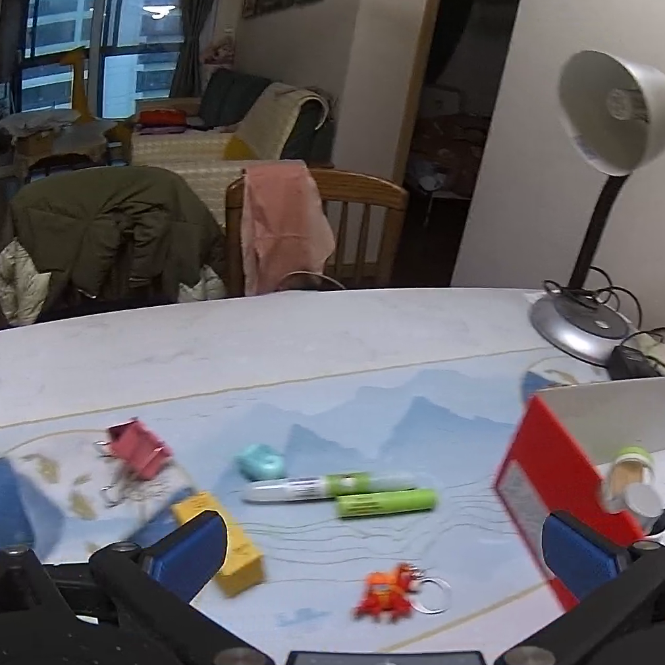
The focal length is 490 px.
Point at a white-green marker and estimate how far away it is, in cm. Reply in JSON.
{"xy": [351, 482], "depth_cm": 39.1}
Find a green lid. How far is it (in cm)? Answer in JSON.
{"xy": [396, 500], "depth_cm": 38.8}
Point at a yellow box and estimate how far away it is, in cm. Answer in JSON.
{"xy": [242, 569], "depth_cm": 30.2}
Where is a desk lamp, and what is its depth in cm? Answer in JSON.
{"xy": [626, 111], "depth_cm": 41.9}
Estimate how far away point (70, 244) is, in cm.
98.8
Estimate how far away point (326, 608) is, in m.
0.32
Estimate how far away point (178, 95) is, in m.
3.69
